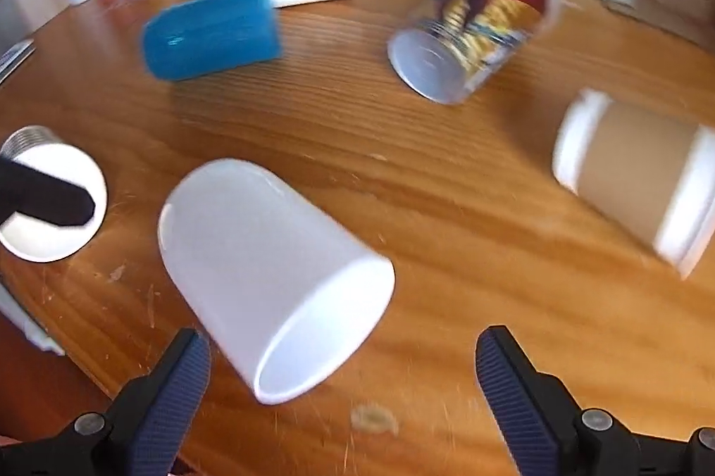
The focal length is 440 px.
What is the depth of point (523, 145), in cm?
23.2
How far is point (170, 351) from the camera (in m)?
0.10
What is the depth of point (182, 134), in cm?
27.5
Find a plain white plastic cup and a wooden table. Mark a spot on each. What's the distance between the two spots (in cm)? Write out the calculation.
Plain white plastic cup: pixel (268, 270), depth ≈ 13.4 cm
Wooden table: pixel (480, 200), depth ≈ 21.3 cm
Difference in the image plane ≈ 9.5 cm
Depth difference = 21.3 - 13.4 = 7.9 cm
Total distance = sqrt(difference in the image plane^2 + depth difference^2) = sqrt(9.5^2 + 7.9^2) = 12.4 cm
